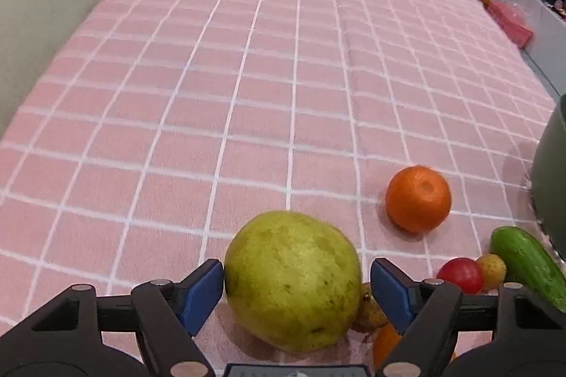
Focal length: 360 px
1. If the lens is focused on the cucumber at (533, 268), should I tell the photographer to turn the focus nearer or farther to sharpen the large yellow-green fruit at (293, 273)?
nearer
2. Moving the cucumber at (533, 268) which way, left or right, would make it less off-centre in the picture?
left
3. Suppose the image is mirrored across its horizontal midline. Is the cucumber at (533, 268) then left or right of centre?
right
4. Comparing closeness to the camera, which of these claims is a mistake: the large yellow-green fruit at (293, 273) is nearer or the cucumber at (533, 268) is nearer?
the cucumber is nearer
